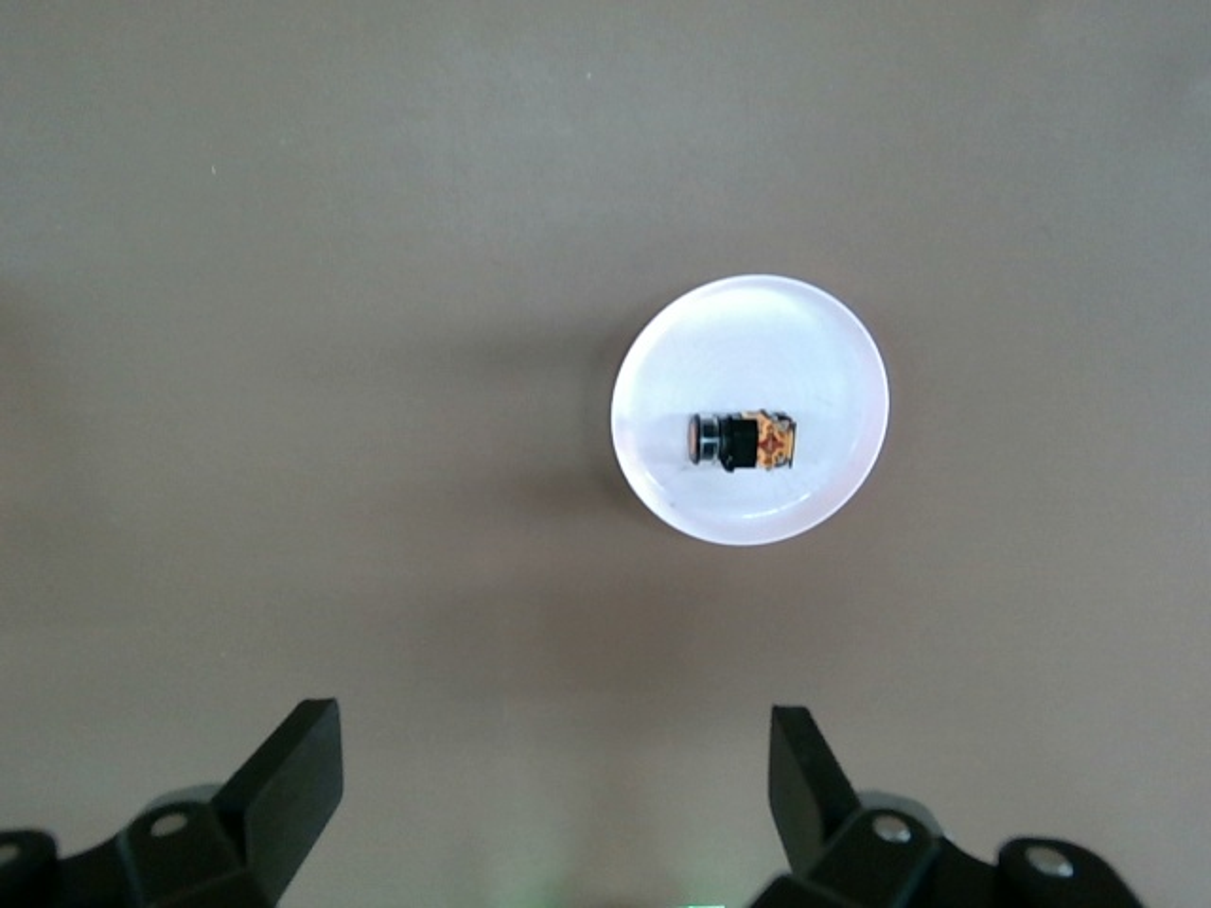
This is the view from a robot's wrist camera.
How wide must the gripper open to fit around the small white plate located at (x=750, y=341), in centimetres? Approximately 18.8 cm
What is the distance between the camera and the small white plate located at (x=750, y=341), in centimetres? Approximately 48.8 cm
